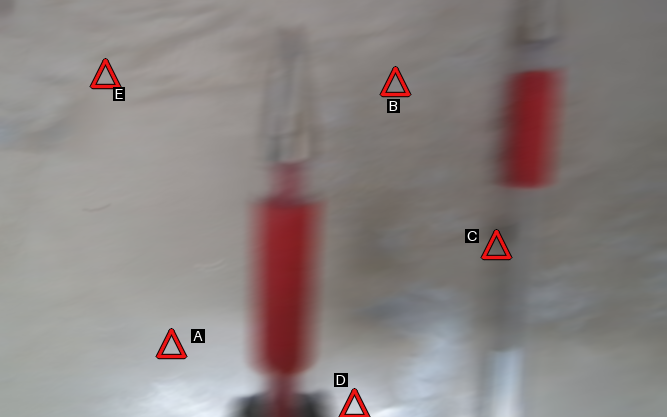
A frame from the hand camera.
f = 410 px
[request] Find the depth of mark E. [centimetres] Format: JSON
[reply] {"result_cm": 13.2}
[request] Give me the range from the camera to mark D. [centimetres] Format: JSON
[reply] {"result_cm": 14.0}
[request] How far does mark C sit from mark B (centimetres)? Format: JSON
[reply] {"result_cm": 5.4}
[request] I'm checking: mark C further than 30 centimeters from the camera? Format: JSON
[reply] {"result": false}
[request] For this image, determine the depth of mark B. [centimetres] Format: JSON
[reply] {"result_cm": 12.8}
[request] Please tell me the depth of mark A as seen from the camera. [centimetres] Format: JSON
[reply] {"result_cm": 14.1}
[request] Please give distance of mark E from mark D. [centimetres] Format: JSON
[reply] {"result_cm": 13.3}
